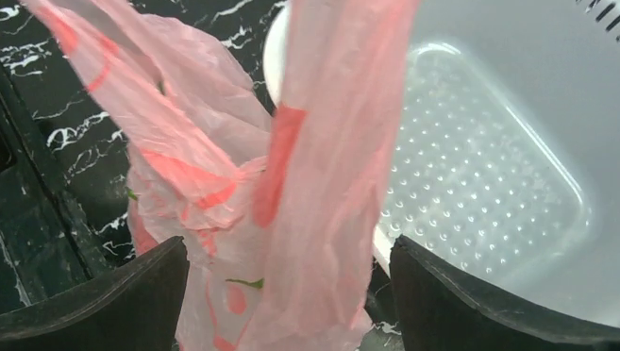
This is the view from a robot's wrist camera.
depth order the surface at column 74, row 334 vs the surface at column 488, row 49 - farther	The surface at column 488, row 49.
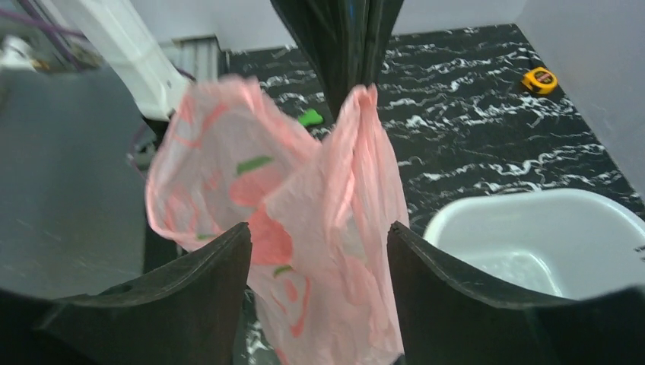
depth order the surface at column 531, row 103 vs the surface at column 412, row 290 - farther	The surface at column 531, row 103.
